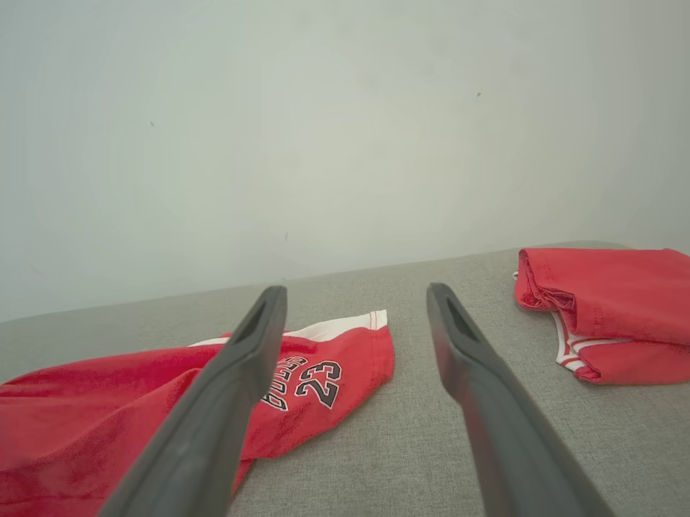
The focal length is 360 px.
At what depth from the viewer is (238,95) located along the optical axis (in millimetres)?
585

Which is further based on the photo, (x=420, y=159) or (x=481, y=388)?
(x=420, y=159)

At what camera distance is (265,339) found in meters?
0.088

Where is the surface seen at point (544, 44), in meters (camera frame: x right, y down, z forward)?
(0.300, -0.323, 0.501)

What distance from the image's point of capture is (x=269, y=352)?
0.291ft

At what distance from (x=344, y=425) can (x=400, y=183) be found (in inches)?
18.30

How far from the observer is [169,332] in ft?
1.291

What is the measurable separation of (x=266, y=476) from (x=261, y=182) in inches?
20.32

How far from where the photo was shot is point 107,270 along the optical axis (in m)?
0.772

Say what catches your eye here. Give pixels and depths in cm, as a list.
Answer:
- shorts (88, 403): 22.3 cm

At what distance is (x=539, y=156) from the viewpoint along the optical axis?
0.578 meters

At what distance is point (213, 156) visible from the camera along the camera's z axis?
63.6 centimetres

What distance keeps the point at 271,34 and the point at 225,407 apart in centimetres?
60.5

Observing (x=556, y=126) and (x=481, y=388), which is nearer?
(x=481, y=388)

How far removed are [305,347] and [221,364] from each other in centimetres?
21.5

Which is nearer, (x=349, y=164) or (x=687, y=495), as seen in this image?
(x=687, y=495)

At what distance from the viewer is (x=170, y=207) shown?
0.690 m

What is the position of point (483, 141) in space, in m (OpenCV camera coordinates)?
(0.233, -0.197, 0.578)
